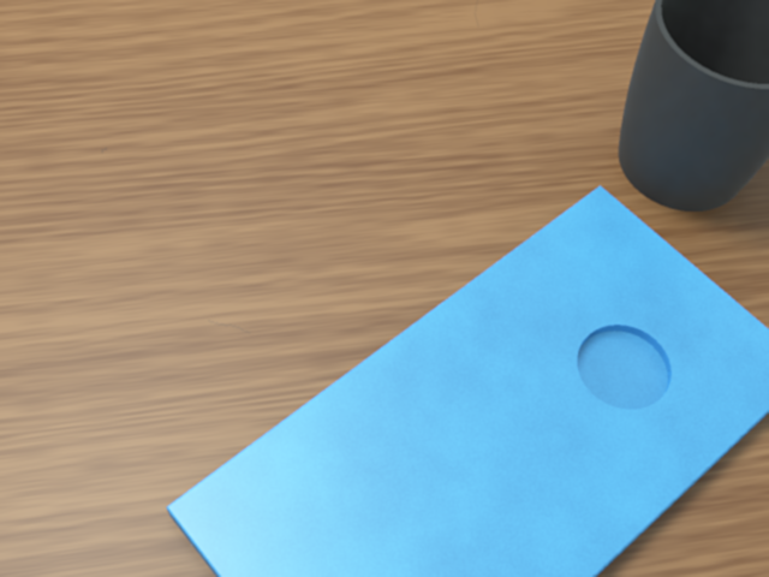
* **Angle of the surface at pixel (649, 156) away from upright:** 6°
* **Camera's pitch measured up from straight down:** 31°
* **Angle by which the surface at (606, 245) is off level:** 0°
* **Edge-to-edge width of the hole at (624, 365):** 3 centimetres
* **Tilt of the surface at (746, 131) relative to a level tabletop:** 88°
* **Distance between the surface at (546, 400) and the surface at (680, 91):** 12 centimetres
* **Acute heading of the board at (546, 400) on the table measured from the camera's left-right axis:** 41°
